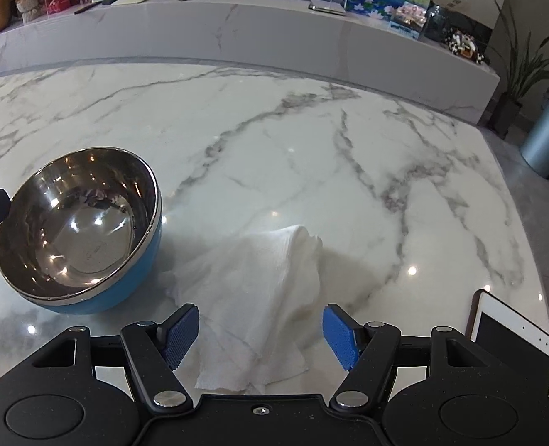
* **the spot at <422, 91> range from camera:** 1.277 metres.
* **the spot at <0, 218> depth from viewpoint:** 0.119 metres.
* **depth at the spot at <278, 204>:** 0.294 metres.
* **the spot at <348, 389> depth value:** 0.060 metres.
